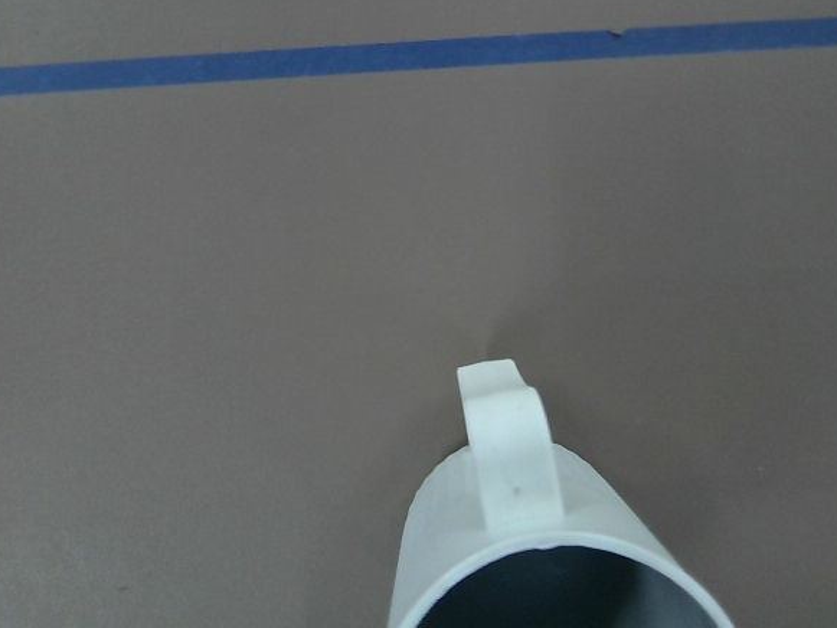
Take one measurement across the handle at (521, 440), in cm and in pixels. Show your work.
Physical span ≈ 1.8 cm
Opposite edges: (470, 450), (549, 436)
Span in pixels = √((549 − 470)² + (450 − 436)²) = 80 px
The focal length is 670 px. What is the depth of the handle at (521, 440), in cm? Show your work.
Distance = focal length × physical span / span in pixels = 670 × 1.8 / 80 = 15.1 cm
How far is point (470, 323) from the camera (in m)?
0.236
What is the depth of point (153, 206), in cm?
23.8
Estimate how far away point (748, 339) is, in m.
0.234
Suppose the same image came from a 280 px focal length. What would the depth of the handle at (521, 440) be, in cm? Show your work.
Distance = focal length × physical span / span in pixels = 280 × 1.8 / 80 = 6.3 cm
